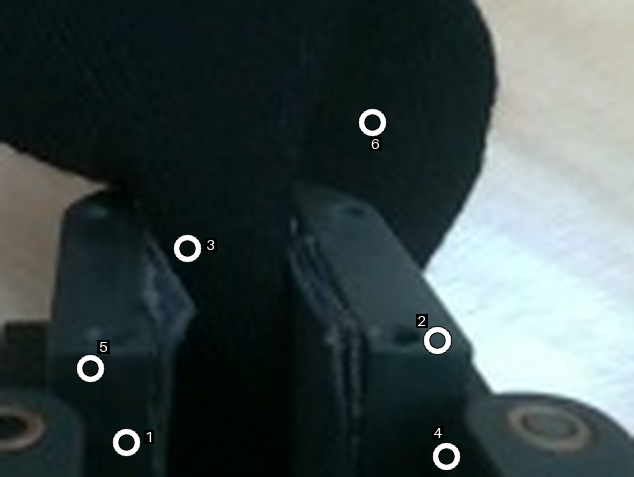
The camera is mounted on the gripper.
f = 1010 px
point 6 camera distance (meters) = 0.132
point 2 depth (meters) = 0.079
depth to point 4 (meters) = 0.077
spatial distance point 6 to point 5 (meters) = 0.067
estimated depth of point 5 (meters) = 0.074
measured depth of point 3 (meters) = 0.095
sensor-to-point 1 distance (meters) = 0.075
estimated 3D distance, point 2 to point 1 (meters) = 0.025
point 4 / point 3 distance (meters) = 0.032
